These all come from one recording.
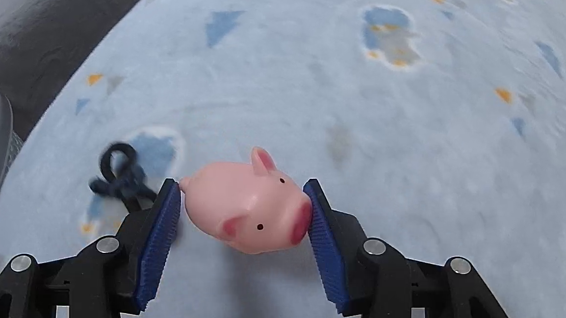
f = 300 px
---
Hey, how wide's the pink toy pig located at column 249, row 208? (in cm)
4.0
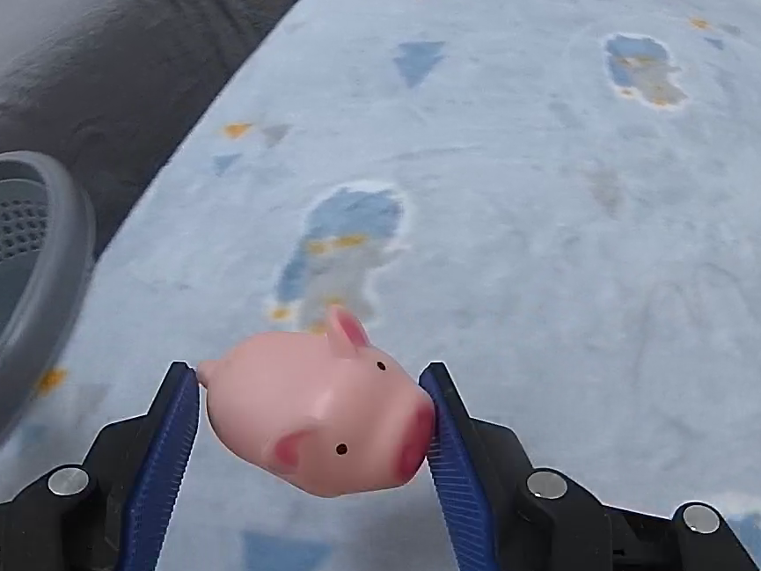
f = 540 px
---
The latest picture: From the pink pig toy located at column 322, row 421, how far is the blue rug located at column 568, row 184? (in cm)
19.1
